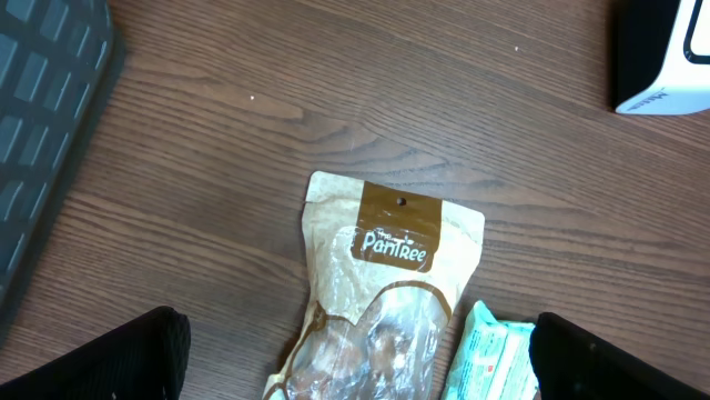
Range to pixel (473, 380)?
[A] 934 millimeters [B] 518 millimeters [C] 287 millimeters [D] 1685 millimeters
[C]
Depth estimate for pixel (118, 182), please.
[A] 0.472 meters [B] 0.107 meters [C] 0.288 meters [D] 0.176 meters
[C]
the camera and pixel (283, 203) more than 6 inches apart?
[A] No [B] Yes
[B]
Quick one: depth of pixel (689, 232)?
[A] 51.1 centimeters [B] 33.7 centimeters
[B]
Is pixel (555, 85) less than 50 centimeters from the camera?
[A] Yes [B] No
[A]
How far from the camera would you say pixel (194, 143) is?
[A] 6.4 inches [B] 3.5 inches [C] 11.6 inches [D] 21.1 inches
[C]
